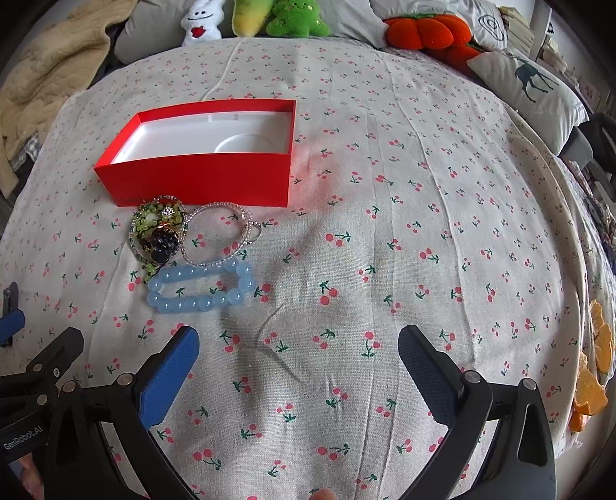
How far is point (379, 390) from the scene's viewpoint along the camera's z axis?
0.405ft

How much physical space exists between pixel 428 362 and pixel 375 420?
2.83 inches

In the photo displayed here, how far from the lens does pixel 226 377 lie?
0.128 metres

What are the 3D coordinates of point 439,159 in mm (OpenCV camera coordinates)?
(169, -123, 236)

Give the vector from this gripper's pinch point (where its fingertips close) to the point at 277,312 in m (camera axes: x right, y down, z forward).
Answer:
(-0.017, -0.001, 0.025)

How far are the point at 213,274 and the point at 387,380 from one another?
14.1 cm

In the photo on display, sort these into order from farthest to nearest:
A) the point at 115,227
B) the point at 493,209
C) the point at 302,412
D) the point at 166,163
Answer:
the point at 493,209 > the point at 115,227 > the point at 166,163 > the point at 302,412

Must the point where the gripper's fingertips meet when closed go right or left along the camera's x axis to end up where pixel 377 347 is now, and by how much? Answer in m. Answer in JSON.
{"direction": "right", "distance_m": 0.047}

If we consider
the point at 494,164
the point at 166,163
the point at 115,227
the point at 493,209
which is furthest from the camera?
the point at 494,164

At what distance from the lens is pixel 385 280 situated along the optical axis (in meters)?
0.168

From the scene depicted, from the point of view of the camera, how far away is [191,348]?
0.096 metres

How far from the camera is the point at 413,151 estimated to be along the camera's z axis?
23.9 cm

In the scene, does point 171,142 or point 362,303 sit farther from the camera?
point 171,142

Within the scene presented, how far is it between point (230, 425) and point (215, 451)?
2.2 centimetres

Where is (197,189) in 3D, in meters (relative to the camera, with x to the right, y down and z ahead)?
(-0.086, -0.058, 0.177)

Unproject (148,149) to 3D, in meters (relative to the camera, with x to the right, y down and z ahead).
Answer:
(-0.150, -0.108, 0.178)

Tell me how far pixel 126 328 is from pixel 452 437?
19.8 cm

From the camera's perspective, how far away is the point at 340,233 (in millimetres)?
180

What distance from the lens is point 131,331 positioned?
0.449 ft

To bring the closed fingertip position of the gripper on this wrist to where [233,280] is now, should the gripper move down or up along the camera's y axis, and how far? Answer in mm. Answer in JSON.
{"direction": "up", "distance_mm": 21}

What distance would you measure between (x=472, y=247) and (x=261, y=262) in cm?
19.3

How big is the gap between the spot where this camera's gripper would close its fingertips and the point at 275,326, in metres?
0.026

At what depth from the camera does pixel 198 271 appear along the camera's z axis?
6.57 inches

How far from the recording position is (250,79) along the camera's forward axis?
0.298 metres

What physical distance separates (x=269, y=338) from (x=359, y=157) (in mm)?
196

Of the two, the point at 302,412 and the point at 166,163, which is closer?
the point at 302,412

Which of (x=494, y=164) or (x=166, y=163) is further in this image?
(x=494, y=164)
